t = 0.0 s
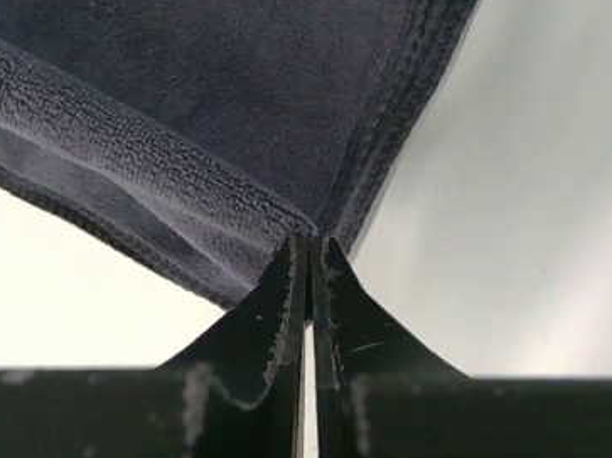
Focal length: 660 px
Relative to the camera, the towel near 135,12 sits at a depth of 21.7 centimetres.
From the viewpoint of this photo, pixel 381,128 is 19.9 centimetres away.
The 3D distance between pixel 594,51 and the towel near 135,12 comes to 14.4 centimetres.
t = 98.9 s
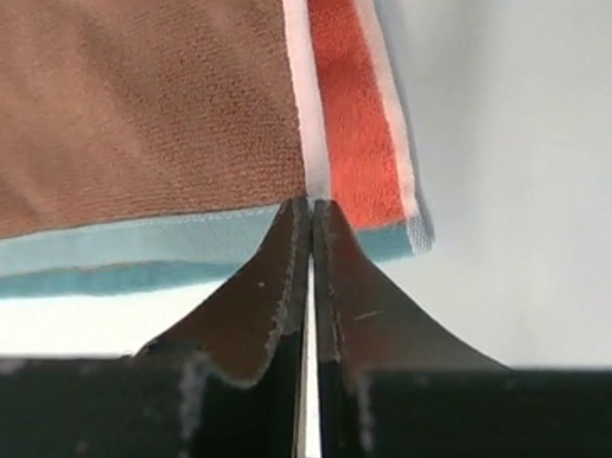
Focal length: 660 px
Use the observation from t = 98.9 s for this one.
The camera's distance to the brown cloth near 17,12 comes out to 22.3 centimetres.
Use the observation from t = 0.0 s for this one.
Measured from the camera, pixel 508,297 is 21.0 centimetres away.
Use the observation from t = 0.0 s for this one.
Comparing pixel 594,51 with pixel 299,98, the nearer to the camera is pixel 594,51.
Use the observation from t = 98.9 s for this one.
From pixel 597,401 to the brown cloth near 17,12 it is 23.6 centimetres.
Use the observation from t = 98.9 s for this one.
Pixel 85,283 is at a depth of 27.1 centimetres.
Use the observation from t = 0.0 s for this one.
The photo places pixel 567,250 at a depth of 19.9 centimetres.
